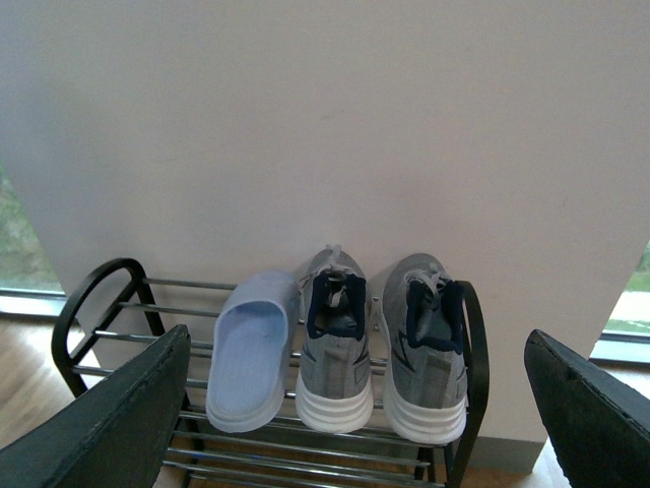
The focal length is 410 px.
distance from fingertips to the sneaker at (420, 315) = 0.338 m
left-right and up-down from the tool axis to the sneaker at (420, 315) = right: 0.091 m and down: 0.202 m
